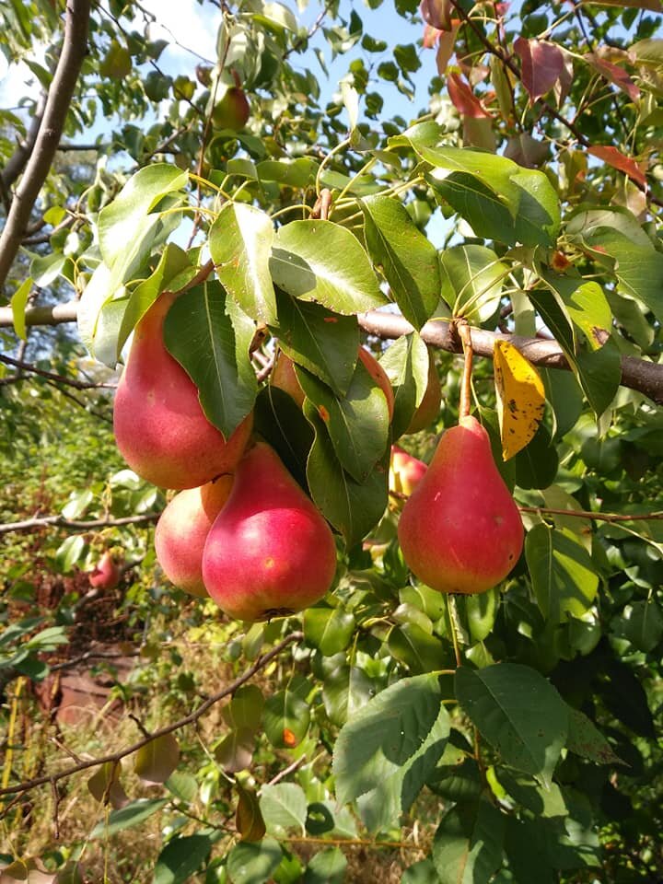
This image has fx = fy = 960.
[request] Check if the reddish leaf located at [539, 65] is closer to camera than the pear stem located at [466, 368].
A: No
B: Yes
[reply] A
[request] what is distance of the green leaf located at [490, 191] to the camera
A: 47 centimeters
B: 25 centimeters
C: 13 centimeters
[reply] A
[request] Roughly how far is the pear stem located at [466, 368] from the green leaf located at [490, 191] in the actual scene?
A: 10 centimeters
B: 17 centimeters
[reply] A
[request] Can you tell how far the ripe red pear located at [168, 415] is from the camera?
A: 76 centimeters
B: 45 centimeters
[reply] B
[request] From the camera's point of view, which is nearer: the yellow leaf located at [517, 398] or the spot at pixel [546, 575]?
A: the yellow leaf located at [517, 398]
B: the spot at pixel [546, 575]
[reply] A
